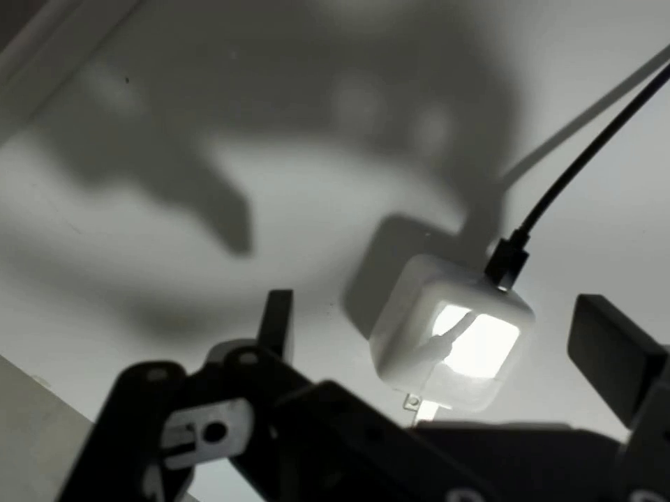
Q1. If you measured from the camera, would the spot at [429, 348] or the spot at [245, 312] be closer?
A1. the spot at [429, 348]

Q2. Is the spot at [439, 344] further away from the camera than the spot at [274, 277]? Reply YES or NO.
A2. NO

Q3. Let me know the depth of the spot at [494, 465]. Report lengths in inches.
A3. roughly 3.3 inches

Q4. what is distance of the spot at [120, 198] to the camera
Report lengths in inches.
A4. roughly 7.2 inches

